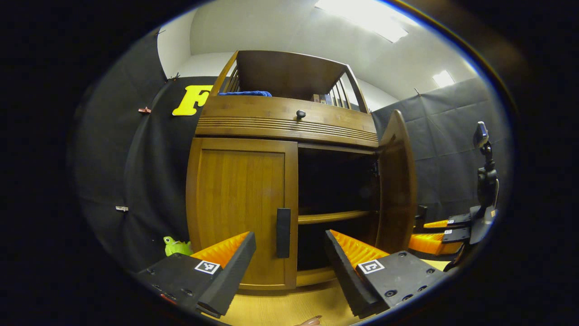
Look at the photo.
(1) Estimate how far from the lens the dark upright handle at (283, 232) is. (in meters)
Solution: 0.292
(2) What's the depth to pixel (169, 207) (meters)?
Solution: 0.589
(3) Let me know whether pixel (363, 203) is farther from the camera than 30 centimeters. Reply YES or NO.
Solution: YES
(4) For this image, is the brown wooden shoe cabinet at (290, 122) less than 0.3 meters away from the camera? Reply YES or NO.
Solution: NO
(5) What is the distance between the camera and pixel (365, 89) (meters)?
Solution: 1.879
